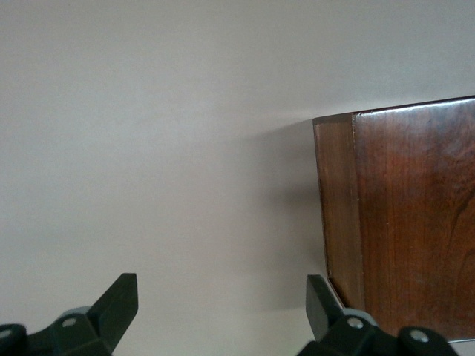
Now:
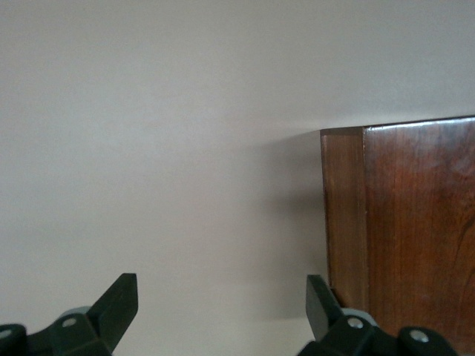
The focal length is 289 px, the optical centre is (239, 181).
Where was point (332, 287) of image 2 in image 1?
[330, 276]
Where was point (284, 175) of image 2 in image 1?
[278, 166]
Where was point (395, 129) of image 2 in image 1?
[385, 114]
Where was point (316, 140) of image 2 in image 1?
[309, 129]
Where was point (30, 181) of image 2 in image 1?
[25, 181]
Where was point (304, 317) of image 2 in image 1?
[304, 310]
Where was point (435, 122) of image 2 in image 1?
[425, 106]
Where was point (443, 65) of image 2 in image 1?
[435, 48]
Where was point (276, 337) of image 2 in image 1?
[276, 327]
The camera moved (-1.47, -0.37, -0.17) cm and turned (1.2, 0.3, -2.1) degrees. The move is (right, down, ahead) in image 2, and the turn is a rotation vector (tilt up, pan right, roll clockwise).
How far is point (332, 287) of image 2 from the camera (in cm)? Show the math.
Match in image 1: (330, 276)
Lens distortion: small
With the camera's turn undone = (330, 276) rotated by (-1.2, -0.3, 2.1) degrees = (325, 286)
Parallax in x = 325 - 332 = -7 px, too small to triangulate
Estimated depth ≈ 60.6 cm
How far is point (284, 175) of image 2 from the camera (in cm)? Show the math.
Match in image 1: (278, 166)
Lens distortion: small
With the camera's turn undone = (278, 166) rotated by (-1.2, -0.3, 2.1) degrees = (277, 173)
Parallax in x = 277 - 284 = -7 px, too small to triangulate
Estimated depth ≈ 58.8 cm
